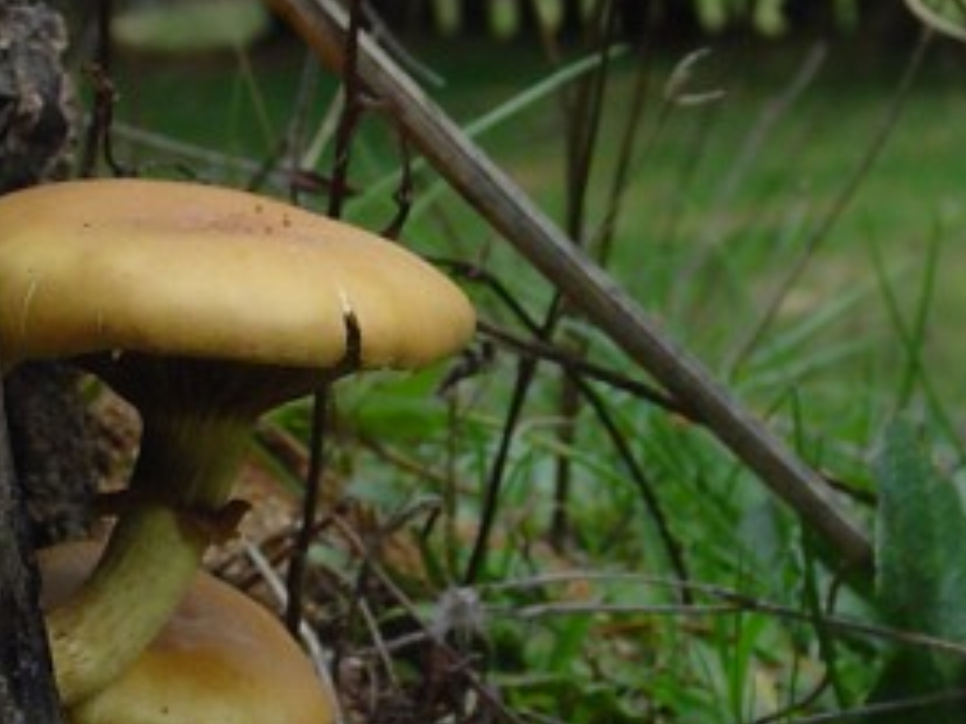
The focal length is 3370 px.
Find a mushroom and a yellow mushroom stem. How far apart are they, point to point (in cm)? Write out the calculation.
Mushroom: pixel (190, 362), depth: about 50.2 cm
Yellow mushroom stem: pixel (148, 547), depth: about 51.1 cm
Difference across the image: about 2.9 cm
Depth difference = 51.1 - 50.2 = 0.9 cm
Total distance = sqrt(difference across the image^2 + depth difference^2) = sqrt(2.9^2 + 0.9^2) = 3.0 cm
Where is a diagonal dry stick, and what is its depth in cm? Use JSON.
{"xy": [386, 82], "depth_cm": 56.5}
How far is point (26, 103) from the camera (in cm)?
57.6
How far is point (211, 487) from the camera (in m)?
0.52
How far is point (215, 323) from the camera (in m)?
0.46
